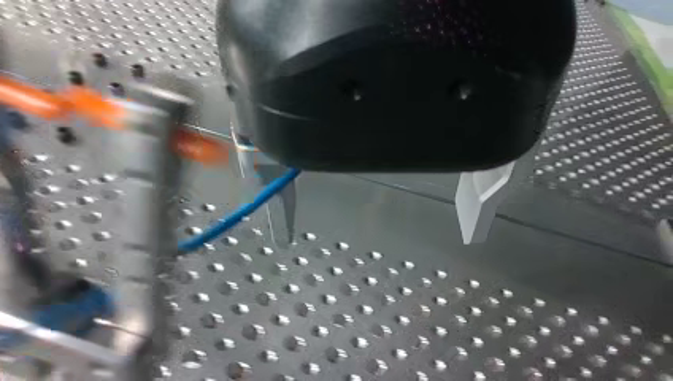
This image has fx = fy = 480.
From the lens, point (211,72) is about thirty-nine centimetres away.
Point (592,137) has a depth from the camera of forty-six centimetres.
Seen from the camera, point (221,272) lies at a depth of twenty-five centimetres.
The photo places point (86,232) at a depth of twenty-four centimetres.
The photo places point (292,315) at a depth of twenty-four centimetres.
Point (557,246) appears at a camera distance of thirty-two centimetres.
